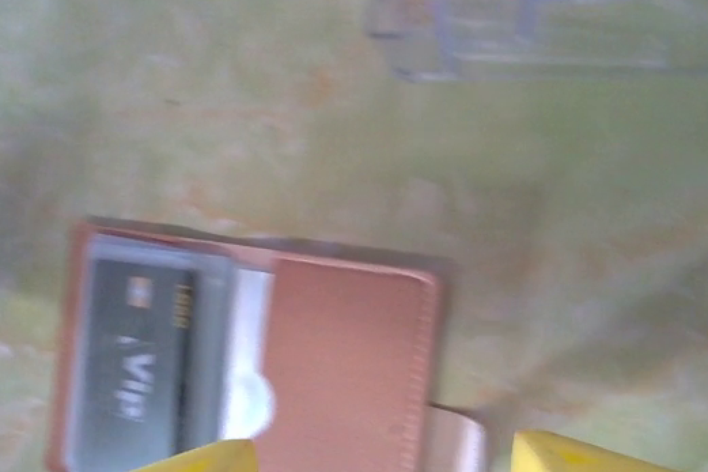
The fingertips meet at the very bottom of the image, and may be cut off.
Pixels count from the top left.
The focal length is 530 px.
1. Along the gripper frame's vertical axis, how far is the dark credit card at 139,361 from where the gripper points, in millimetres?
Go 46mm down.
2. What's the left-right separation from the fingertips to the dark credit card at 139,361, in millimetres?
It's 89mm to the left.
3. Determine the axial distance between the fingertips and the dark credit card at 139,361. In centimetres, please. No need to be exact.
I'd say 9cm.
